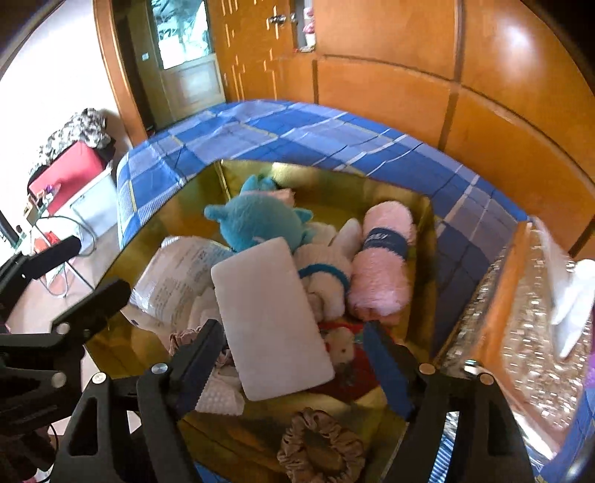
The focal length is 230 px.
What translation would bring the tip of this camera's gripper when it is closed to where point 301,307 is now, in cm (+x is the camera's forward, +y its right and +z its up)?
(0.4, 0.4, 0.8)

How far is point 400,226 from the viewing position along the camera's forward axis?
0.199 metres

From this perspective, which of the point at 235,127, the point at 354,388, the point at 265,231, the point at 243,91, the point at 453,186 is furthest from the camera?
the point at 243,91

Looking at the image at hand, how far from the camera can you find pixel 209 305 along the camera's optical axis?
18.0 cm

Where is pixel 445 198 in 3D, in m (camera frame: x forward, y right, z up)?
(0.269, 0.222, 0.088)

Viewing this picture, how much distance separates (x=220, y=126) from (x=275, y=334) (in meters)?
0.571

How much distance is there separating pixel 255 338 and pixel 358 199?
191mm

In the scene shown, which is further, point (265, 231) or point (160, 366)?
point (265, 231)

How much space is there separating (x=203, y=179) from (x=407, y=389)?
0.302 m

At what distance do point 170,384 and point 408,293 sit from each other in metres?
0.162

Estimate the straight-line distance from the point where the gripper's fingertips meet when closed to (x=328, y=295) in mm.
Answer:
37

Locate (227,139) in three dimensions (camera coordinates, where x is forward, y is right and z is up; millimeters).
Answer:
(441, -143, 265)

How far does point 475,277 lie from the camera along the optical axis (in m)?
0.192

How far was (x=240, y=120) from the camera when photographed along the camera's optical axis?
0.515 meters

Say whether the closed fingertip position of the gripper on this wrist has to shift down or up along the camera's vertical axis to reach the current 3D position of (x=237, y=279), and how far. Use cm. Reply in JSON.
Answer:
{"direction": "up", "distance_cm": 2.4}

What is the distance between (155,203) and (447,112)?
1.859 feet

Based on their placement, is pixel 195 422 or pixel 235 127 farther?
pixel 235 127

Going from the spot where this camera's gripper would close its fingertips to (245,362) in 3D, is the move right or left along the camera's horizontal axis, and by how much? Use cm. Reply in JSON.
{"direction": "left", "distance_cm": 3.0}

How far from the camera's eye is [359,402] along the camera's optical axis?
5.45 inches

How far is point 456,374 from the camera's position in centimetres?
8.1

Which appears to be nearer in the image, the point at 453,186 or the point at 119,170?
the point at 453,186

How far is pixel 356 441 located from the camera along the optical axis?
112 millimetres

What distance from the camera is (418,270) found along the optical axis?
0.619 ft

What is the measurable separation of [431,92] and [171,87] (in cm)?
334.9

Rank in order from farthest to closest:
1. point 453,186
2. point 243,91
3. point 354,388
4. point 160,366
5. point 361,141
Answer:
point 243,91 > point 361,141 > point 453,186 > point 354,388 > point 160,366

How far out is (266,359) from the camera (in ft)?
0.412

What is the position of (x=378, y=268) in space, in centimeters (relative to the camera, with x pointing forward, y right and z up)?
(16.9, 6.7, -0.7)
